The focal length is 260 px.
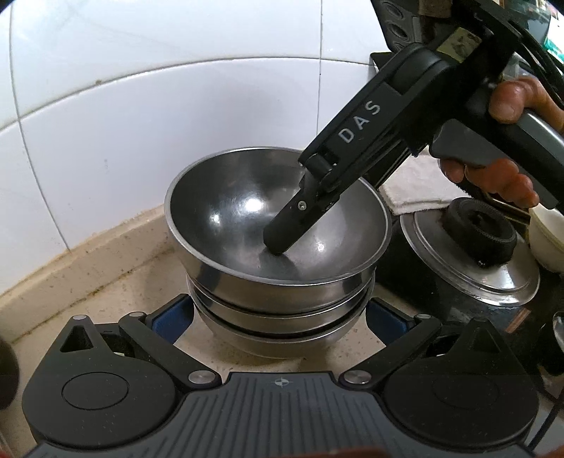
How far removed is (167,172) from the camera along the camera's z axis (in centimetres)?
21.6

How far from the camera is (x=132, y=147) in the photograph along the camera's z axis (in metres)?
0.179

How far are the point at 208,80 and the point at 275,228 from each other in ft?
0.546

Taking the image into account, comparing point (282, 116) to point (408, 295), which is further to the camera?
point (282, 116)

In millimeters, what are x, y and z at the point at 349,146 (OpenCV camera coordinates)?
(22, -32, 89)

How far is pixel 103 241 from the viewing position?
18.2 cm

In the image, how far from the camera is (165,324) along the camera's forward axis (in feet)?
0.317

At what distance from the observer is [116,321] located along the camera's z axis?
0.541ft

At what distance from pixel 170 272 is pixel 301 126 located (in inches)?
9.10

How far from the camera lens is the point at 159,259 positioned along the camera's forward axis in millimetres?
224

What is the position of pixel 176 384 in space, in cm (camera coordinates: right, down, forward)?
(-3.1, 4.0, 5.7)

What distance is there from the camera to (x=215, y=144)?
238mm

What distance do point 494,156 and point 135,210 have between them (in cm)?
26.7

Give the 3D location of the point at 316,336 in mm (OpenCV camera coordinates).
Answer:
(11, 44, 105)

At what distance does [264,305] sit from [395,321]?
5.3 centimetres

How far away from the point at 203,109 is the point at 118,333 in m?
0.203

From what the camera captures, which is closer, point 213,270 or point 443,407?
point 443,407

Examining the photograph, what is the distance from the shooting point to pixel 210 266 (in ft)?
0.274

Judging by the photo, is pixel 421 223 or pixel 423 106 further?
pixel 421 223

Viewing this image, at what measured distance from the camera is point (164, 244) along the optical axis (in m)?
0.227

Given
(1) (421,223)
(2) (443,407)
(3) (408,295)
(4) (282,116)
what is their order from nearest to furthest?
(2) (443,407), (3) (408,295), (1) (421,223), (4) (282,116)

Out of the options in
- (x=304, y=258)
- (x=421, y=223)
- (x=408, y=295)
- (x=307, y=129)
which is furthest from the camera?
(x=307, y=129)

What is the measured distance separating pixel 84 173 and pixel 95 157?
0.016 m
